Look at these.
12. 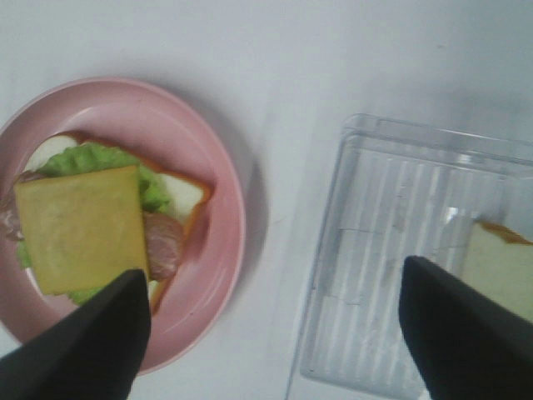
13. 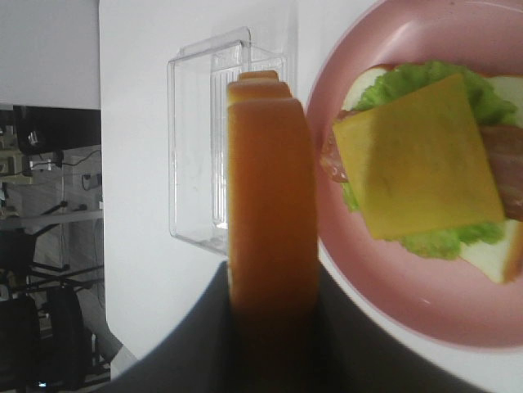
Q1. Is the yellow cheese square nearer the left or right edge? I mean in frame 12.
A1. left

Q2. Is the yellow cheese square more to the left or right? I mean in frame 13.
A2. right

